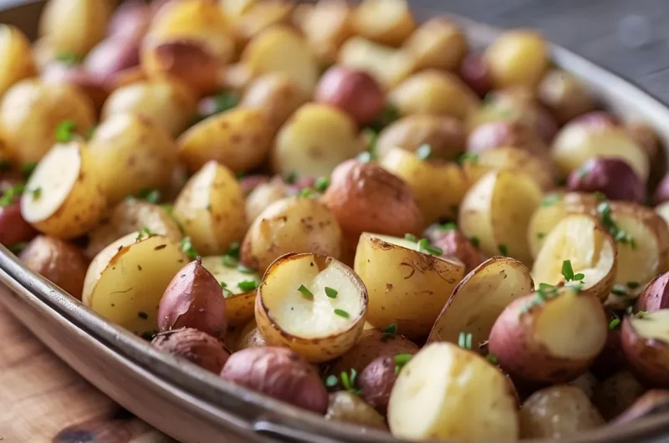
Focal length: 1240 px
**Question:** Can you estimate how long the whole baby potato at (278, 376) is?
a. 0.5 in
b. 1.4 in
c. 0.9 in
d. 0.7 in
**Answer:** b

**Question:** Would the golden potato at (311, 306) go between two walls 3 in apart?
a. No
b. Yes
**Answer:** b

**Question:** Please work out how wide the red-skinned potato at (549, 335) is.
a. 0.3 in
b. 0.7 in
c. 1.6 in
d. 0.2 in
**Answer:** c

